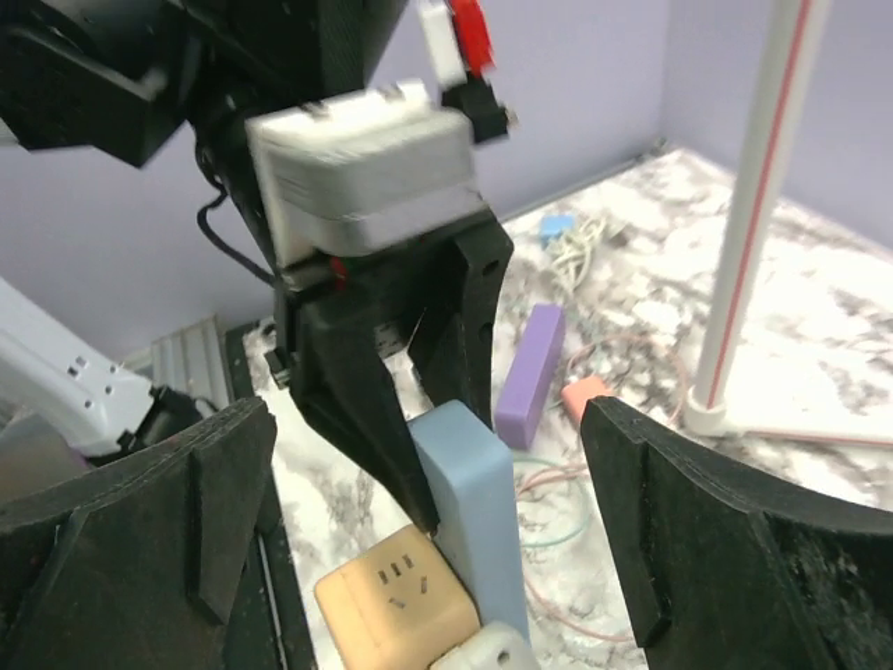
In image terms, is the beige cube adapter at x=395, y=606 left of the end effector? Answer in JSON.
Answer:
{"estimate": true}
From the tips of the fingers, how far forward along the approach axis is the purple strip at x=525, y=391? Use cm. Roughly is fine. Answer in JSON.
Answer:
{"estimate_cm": 21}
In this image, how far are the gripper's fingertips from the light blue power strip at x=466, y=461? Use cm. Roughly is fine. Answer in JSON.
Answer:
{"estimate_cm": 6}
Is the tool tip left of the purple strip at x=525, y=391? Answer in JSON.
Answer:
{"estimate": true}
